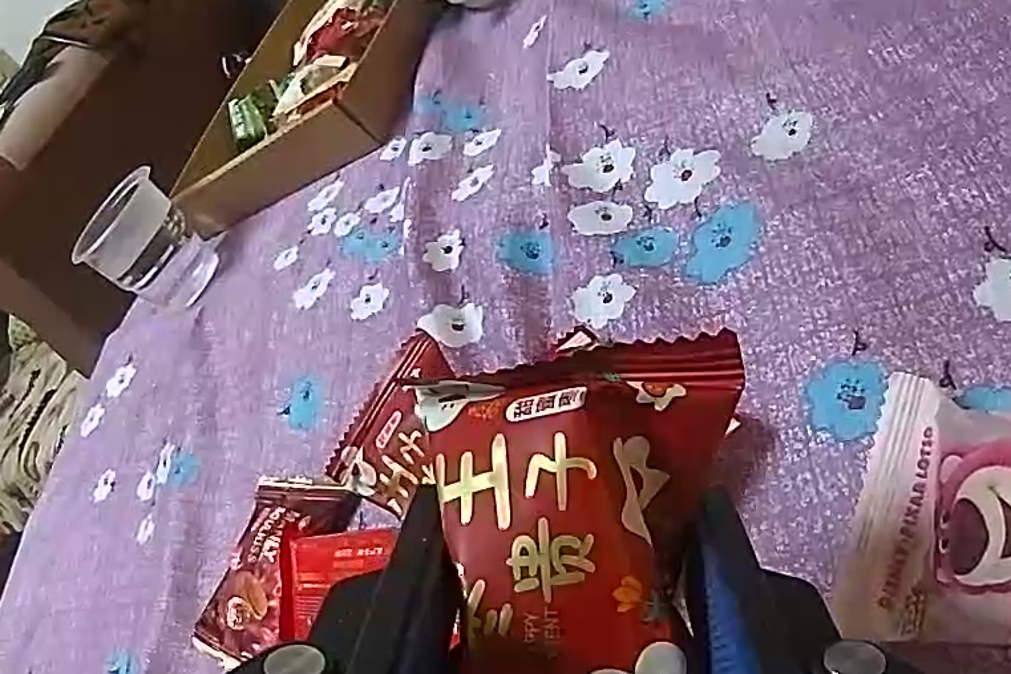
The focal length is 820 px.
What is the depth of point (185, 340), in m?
0.427
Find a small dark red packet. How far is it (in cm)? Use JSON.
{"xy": [379, 460], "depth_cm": 22.2}
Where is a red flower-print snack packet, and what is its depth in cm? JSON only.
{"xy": [570, 465], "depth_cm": 10.2}
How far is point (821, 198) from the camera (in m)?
0.217
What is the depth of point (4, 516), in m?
2.061
